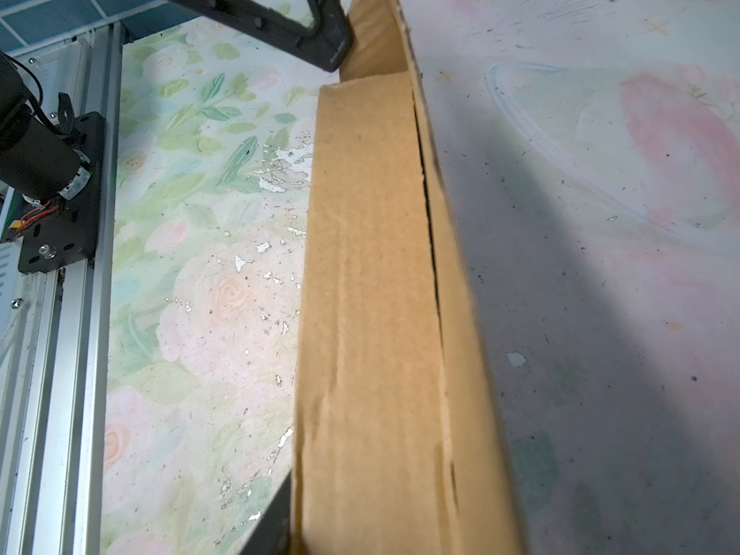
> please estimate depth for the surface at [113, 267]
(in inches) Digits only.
11.8
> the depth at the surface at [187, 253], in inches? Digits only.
11.5
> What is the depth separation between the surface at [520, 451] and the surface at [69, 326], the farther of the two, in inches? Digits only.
3.4
